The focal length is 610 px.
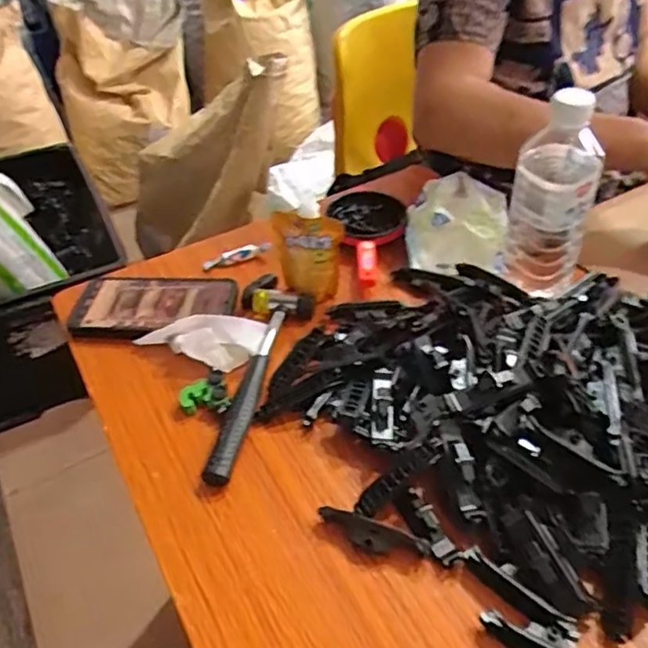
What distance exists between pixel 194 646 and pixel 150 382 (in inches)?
9.40

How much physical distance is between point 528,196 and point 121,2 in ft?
6.433

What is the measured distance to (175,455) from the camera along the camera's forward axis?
0.508 m

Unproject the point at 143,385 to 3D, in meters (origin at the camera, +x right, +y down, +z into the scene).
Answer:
(-0.165, 0.056, 0.565)

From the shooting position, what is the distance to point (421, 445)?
0.461 m

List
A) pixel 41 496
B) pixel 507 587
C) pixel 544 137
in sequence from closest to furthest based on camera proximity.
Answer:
pixel 507 587
pixel 544 137
pixel 41 496

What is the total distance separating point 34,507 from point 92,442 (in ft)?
0.546

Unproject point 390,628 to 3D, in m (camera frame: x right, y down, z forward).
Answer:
(0.043, 0.199, 0.403)

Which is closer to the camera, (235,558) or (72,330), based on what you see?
(235,558)

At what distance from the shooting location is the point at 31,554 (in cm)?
116.6

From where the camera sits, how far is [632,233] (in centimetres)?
72.0

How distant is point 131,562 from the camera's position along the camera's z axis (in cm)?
114.3

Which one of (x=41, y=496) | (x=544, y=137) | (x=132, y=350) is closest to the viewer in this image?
(x=544, y=137)

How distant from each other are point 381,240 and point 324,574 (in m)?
0.383

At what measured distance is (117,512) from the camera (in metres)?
1.189

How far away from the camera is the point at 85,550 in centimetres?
115.9

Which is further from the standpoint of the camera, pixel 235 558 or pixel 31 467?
pixel 31 467

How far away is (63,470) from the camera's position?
1268 mm

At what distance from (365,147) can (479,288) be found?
2.230 ft

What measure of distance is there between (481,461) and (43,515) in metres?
1.039

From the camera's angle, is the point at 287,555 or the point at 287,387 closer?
the point at 287,555

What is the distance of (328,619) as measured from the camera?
0.407 metres

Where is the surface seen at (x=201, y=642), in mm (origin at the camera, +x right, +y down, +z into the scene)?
(-80, 209, 406)
